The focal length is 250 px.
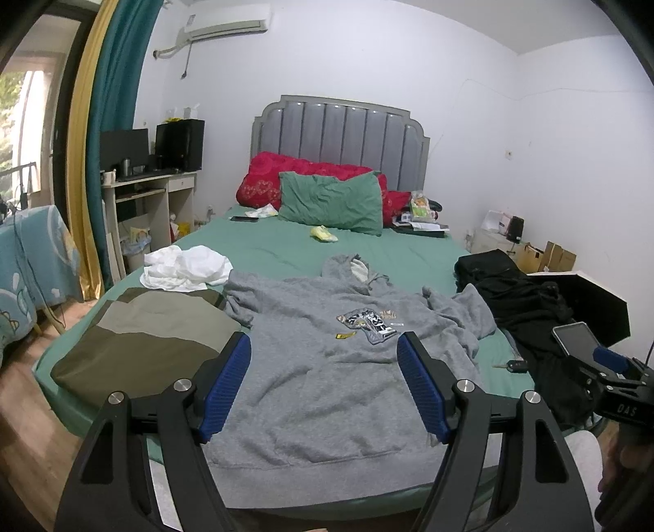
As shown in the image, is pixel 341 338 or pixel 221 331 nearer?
pixel 221 331

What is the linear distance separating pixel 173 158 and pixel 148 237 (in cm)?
69.0

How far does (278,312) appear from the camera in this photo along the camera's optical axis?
588mm

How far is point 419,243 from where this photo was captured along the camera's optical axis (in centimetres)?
131.9

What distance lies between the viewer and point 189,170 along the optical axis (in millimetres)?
1705

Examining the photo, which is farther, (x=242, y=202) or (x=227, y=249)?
(x=242, y=202)

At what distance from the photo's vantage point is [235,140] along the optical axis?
1859mm

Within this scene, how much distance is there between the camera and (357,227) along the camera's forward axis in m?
1.374

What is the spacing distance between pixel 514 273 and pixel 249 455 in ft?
3.201

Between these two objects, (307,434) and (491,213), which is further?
(491,213)

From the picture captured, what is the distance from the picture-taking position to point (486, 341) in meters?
0.565

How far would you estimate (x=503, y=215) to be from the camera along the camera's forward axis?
2059 mm

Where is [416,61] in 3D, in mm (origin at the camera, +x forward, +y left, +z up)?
(1543, -821, 1815)

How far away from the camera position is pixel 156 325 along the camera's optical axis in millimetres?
399

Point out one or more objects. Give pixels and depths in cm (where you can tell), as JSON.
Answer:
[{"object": "desk", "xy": [143, 197]}, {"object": "folded olive garment", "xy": [143, 340], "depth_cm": 35.3}, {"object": "grey hoodie", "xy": [327, 368], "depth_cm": 42.8}, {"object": "green bed", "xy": [270, 250], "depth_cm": 101.1}]

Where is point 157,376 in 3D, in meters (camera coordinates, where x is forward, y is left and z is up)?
(0.294, 0.246, -0.161)

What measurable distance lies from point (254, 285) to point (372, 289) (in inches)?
13.68

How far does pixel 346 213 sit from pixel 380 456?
123.5cm
